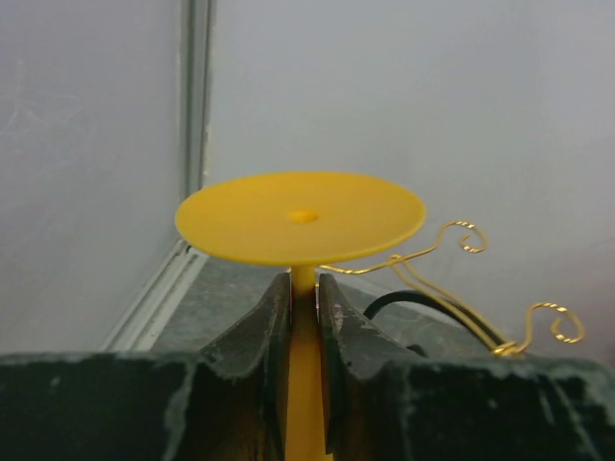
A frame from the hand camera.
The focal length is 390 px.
estimated depth of pixel (352, 70) ... 457mm
estimated depth of pixel (134, 31) ... 380mm
estimated depth of pixel (209, 296) ... 594mm
estimated depth of pixel (554, 75) ... 393mm
estimated depth of pixel (215, 219) ... 117mm
estimated depth of pixel (19, 128) ... 294mm
distance between pixel (209, 296) and pixel (122, 148) ... 258mm
pixel (352, 70) → pixel (554, 75) length ... 214mm
